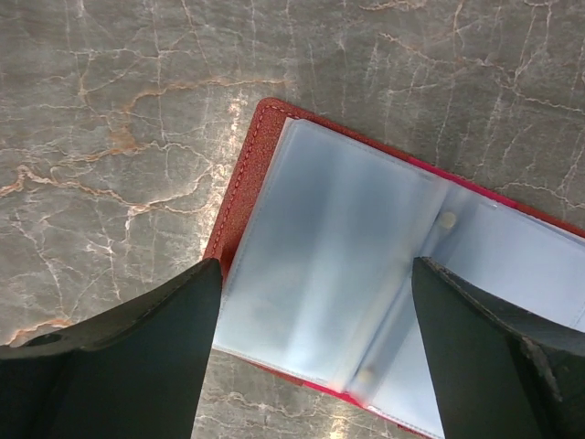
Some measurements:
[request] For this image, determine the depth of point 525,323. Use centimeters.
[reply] 8.1 centimeters
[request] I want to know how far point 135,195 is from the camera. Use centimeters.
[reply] 16.3 centimeters
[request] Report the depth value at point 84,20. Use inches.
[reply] 5.9 inches
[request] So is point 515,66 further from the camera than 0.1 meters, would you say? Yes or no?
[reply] Yes
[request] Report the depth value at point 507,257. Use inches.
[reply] 5.6 inches
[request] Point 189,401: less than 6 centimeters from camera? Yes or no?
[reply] No
